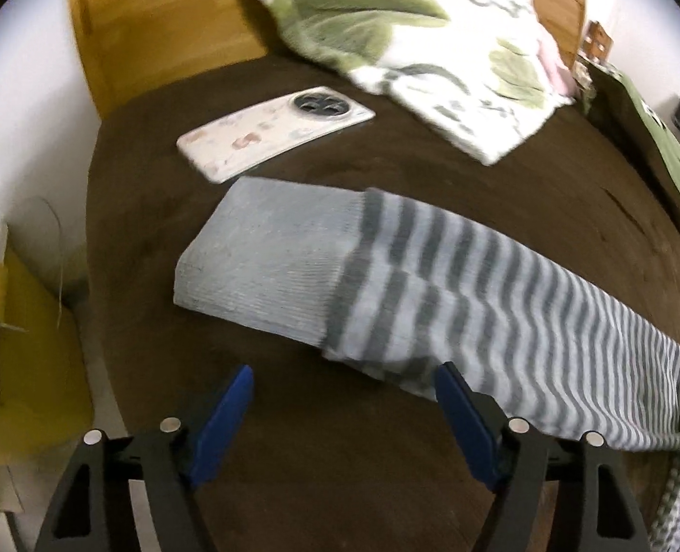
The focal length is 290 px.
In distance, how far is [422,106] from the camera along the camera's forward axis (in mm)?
230

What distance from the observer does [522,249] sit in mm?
133

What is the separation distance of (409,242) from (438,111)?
0.580 ft

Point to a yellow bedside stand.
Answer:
(33, 357)

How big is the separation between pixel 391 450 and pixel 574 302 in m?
0.133

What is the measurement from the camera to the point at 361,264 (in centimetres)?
12.8

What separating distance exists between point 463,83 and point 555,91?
37.5 cm

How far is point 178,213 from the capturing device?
146mm

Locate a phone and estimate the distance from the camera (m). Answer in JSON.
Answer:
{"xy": [272, 132], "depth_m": 0.183}

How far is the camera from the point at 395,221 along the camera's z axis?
0.136m

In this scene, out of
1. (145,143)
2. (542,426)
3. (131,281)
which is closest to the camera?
(542,426)

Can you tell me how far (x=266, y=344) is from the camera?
12.0 centimetres

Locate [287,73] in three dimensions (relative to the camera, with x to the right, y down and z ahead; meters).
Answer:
(-0.054, -0.211, 0.249)

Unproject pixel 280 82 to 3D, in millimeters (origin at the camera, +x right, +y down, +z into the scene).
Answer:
(-57, -188, 235)

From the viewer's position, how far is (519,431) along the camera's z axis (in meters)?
0.061

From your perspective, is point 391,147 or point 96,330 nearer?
point 96,330

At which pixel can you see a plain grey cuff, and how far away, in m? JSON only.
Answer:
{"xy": [272, 261], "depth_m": 0.126}

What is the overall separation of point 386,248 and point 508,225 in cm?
10.6

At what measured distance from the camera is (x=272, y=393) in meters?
0.110

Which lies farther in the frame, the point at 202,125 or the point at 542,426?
the point at 202,125

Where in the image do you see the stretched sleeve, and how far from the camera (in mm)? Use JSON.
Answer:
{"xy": [506, 300], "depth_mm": 132}
